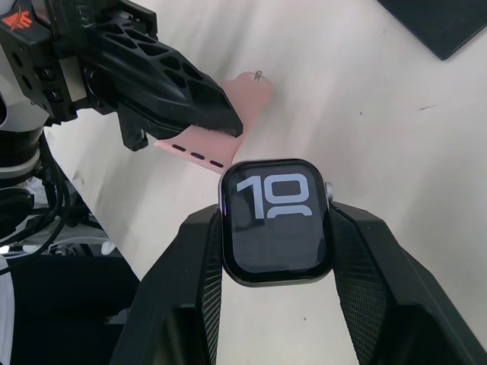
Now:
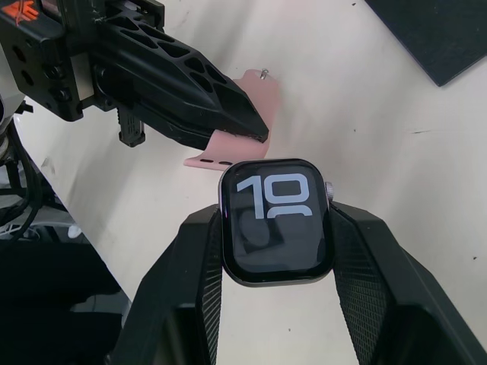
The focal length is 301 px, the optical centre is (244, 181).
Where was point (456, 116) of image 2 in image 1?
[462, 89]
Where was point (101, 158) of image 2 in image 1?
[124, 166]
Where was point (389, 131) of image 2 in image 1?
[393, 111]
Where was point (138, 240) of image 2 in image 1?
[157, 242]
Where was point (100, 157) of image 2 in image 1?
[122, 166]
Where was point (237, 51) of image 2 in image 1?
[243, 52]
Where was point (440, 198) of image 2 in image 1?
[451, 174]
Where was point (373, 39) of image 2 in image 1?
[372, 23]
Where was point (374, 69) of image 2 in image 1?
[375, 52]
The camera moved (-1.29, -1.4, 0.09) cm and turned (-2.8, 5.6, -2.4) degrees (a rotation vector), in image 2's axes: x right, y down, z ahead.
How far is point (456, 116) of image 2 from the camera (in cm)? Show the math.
Match in image 1: (462, 89)
Lens distortion: small
Without the rotation = (462, 89) rotated by (2.8, -5.6, 2.4) degrees = (426, 87)
Parallax in x = 426 - 456 = -30 px
Pixels from centre = 426 - 244 = 182 px
Depth = (focal length * move right - pixels from centre * move ahead) / parallax = (301 * (-1.29) - 182 * 0.09) / (-30) = (-388.29 - 16.38) / (-30) = -404.67 / (-30) = 13.5 cm
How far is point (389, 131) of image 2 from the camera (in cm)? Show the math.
Match in image 1: (393, 111)
Lens distortion: small
Without the rotation = (393, 111) rotated by (2.8, -5.6, 2.4) degrees = (362, 104)
Parallax in x = 362 - 389 = -27 px
Pixels from centre = 362 - 244 = 118 px
Depth = (focal length * move right - pixels from centre * move ahead) / parallax = (301 * (-1.29) - 118 * 0.09) / (-27) = (-388.29 - 10.62) / (-27) = -398.91 / (-27) = 14.8 cm
